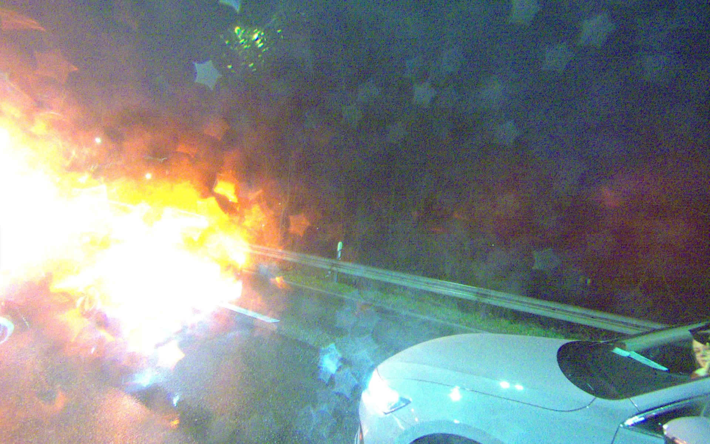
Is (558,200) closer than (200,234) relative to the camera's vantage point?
No

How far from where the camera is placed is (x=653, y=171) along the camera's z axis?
13.0 metres

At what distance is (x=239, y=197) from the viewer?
2093 cm

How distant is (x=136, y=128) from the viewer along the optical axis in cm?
3232

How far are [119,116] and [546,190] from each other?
3799 cm

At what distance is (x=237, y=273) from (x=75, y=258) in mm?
2031

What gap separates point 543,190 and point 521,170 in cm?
1396

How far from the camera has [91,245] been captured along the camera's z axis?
4.53m

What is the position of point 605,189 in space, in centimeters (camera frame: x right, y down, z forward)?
(929, -153, 1360)

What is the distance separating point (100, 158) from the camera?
3321 cm

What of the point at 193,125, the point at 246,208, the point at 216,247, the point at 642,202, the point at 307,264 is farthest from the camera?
the point at 193,125

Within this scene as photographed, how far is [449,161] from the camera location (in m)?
14.2

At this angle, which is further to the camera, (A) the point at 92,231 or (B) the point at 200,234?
(B) the point at 200,234

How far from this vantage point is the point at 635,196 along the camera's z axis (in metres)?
13.2

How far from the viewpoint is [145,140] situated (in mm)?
34743

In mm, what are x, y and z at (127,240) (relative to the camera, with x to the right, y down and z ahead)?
(-2710, 96, 4314)

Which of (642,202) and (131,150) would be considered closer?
(642,202)

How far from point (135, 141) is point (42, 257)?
35222 millimetres

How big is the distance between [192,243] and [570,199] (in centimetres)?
2379

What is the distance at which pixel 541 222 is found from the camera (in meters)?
24.3

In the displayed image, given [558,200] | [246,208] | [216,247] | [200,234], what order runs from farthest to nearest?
[558,200]
[246,208]
[200,234]
[216,247]

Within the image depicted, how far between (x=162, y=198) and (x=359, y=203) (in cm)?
1302

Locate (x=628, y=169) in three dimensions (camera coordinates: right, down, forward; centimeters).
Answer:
(939, -207, 1262)
